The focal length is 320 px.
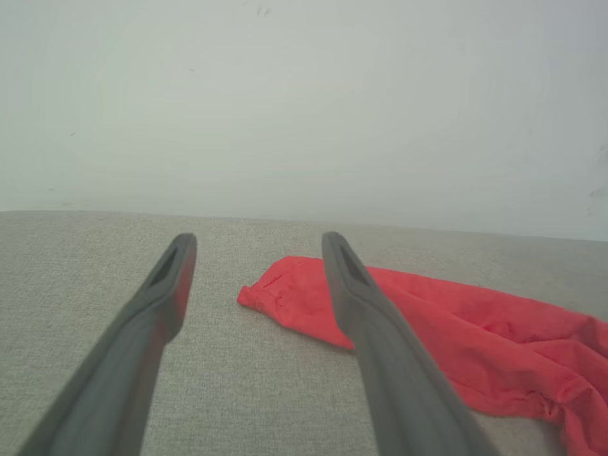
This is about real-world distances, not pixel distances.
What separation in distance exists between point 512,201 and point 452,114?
25.6 centimetres

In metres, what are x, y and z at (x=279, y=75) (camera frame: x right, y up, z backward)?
(-0.042, 0.252, -0.515)

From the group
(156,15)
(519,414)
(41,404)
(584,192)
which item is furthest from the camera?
(584,192)

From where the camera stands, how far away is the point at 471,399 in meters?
0.227

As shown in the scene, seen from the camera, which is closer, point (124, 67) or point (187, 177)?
point (124, 67)

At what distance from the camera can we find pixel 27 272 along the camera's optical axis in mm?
269

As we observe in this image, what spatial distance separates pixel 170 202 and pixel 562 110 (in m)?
0.766

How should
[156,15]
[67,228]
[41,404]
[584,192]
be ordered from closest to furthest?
[41,404] → [67,228] → [156,15] → [584,192]

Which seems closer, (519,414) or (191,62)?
(519,414)

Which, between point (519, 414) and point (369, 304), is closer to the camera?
point (369, 304)

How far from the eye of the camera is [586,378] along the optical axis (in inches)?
8.68

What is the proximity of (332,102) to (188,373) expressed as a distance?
481 mm

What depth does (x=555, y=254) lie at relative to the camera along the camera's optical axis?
18.25 inches

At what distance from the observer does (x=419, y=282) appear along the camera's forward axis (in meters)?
0.289

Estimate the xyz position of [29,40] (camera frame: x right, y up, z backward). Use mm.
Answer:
(-427, 294, -430)

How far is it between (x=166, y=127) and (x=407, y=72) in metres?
0.424

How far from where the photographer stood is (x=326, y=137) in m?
0.579

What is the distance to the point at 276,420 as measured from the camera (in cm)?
19.7

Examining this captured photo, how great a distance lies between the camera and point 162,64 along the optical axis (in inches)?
18.89

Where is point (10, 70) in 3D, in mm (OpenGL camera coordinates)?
(-475, 256, -445)

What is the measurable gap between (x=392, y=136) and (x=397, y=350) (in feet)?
1.905

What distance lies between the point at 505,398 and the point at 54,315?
33.7cm

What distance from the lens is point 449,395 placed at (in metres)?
0.061
